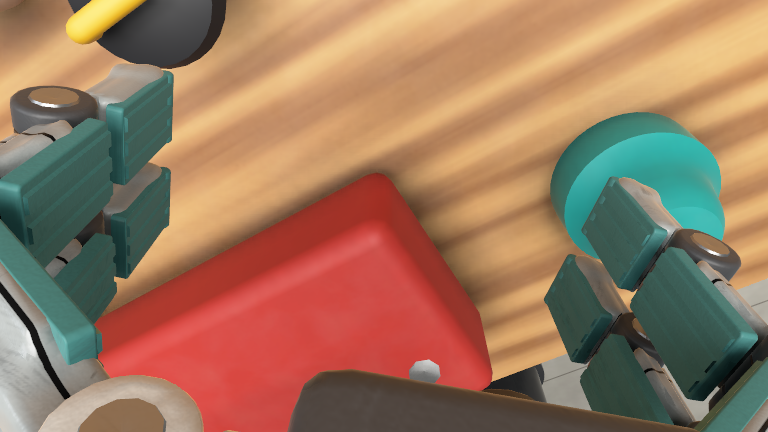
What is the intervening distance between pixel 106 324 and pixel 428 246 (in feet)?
0.930

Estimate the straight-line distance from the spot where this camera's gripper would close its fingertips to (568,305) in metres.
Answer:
0.063

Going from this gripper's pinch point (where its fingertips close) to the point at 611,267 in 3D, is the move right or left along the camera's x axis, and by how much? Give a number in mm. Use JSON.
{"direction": "right", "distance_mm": 60}

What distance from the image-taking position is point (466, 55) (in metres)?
0.347

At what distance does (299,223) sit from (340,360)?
10.5 centimetres

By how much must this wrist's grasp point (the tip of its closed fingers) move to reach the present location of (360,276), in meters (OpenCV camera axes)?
(-0.015, 0.044, 0.185)

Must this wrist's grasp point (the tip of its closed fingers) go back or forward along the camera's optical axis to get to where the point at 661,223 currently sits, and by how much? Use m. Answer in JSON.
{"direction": "back", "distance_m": 0.026}

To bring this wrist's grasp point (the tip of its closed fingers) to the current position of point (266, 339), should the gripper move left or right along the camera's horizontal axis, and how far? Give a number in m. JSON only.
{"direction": "left", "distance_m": 0.083}

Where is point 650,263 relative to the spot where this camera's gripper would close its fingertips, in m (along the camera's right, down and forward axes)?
(0.067, 0.017, -0.022)

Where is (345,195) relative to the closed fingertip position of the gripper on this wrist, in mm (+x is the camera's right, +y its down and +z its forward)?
(-28, -10, 224)

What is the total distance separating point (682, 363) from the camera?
0.105m

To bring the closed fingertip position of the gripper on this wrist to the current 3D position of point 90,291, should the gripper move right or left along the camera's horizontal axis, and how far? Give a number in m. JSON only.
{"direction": "left", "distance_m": 0.063}

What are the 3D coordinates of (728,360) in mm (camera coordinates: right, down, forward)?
(65, 27, 96)

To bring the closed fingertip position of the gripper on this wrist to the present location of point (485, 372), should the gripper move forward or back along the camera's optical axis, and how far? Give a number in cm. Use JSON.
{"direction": "forward", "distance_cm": 24.0}

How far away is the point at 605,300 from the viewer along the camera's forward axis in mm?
141

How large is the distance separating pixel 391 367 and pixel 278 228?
135mm

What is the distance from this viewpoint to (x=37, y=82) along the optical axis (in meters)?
0.359

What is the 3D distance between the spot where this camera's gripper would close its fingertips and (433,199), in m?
0.261

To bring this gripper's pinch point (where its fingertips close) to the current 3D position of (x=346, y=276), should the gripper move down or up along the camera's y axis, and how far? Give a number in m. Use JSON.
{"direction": "down", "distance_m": 0.044}

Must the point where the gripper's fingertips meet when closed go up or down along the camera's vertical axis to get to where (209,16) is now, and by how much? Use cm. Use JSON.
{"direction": "up", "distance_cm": 9.0}
